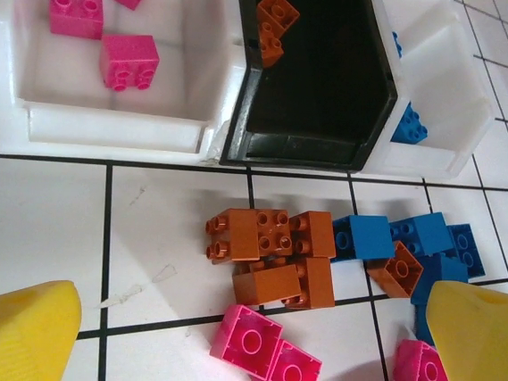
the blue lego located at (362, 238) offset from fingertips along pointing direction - 139 mm.
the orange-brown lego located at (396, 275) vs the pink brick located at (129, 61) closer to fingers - The pink brick.
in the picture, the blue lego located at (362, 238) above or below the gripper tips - Above.
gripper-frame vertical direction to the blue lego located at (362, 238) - Down.
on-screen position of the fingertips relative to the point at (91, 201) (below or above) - Below.
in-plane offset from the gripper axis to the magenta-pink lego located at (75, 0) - Left: 114 mm; up: 70 mm.
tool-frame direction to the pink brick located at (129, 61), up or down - Up.
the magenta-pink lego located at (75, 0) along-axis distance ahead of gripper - 184 mm.
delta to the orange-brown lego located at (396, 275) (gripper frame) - Right: 114 mm; down: 123 mm; forward: 140 mm.
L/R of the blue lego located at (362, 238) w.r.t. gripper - Right.
